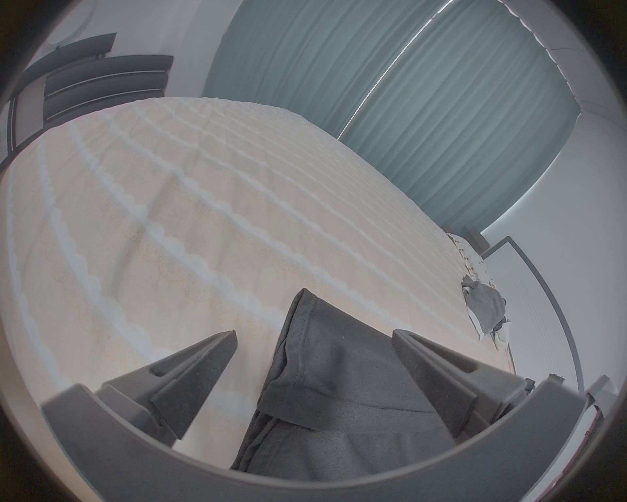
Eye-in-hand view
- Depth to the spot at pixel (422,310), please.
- The camera is 28.3 cm from the spot at pixel (422,310).
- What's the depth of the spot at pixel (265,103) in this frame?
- It's about 124.2 cm away.
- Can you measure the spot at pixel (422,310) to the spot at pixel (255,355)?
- 30.8 cm or so.
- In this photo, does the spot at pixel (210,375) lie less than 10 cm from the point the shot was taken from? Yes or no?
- Yes.
